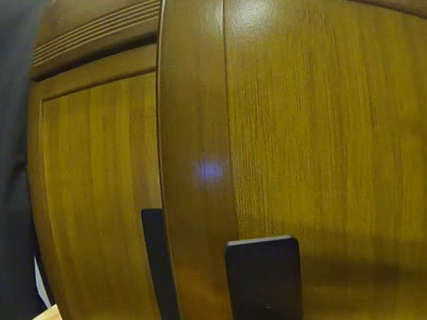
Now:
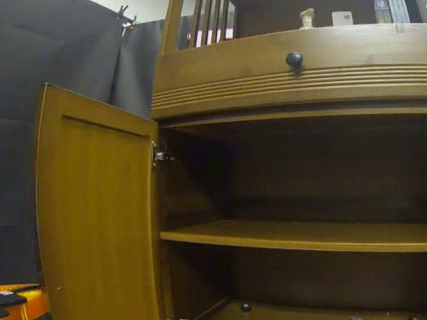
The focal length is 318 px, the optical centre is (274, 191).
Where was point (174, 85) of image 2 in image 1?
[56, 33]
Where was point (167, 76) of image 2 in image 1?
[51, 25]
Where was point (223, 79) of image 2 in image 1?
[106, 14]
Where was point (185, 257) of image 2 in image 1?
hidden
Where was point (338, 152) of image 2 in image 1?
hidden
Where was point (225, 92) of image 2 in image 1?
[106, 29]
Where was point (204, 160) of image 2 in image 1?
hidden
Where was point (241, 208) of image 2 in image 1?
hidden
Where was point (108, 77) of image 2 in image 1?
hidden
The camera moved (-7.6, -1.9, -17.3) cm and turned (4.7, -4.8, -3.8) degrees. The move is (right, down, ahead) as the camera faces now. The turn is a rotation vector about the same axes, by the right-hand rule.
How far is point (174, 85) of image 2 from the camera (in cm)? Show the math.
Same point in image 1: (56, 33)
Lens distortion: too large to triangulate
Estimated depth ~ 52.2 cm
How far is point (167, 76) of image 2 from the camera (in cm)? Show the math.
Same point in image 1: (51, 25)
Lens distortion: too large to triangulate
Estimated depth ~ 52.8 cm
